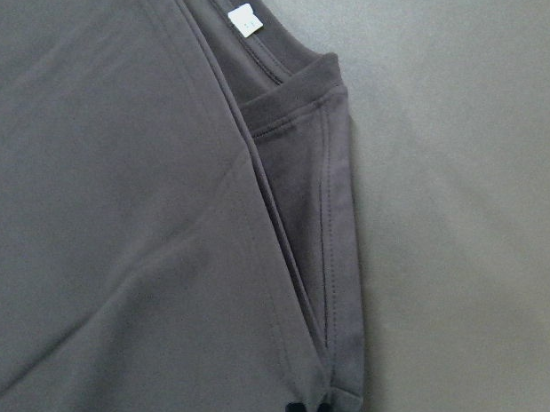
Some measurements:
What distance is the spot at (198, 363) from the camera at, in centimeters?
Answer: Approximately 20.6cm
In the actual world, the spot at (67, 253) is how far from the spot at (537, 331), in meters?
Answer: Approximately 0.250m
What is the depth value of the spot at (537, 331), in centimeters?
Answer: Approximately 18.2cm
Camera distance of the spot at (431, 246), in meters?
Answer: Approximately 0.197m
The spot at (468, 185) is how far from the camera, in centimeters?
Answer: Approximately 19.7cm
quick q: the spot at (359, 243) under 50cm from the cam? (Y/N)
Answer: Y
